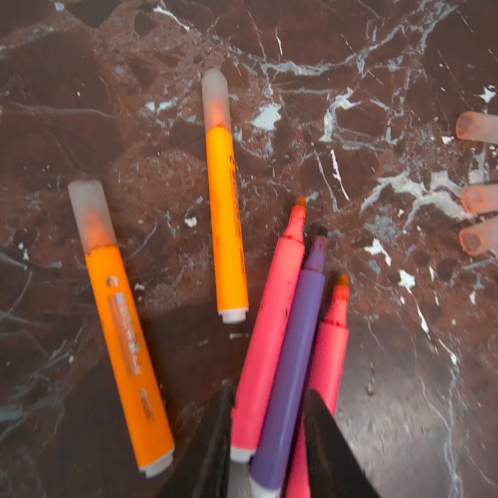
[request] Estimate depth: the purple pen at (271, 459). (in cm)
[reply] 13 cm
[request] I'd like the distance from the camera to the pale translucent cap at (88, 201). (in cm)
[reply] 14 cm
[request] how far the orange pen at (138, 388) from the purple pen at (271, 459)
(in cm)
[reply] 7 cm
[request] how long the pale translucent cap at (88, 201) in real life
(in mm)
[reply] 36 mm
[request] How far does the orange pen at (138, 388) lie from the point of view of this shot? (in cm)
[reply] 13 cm
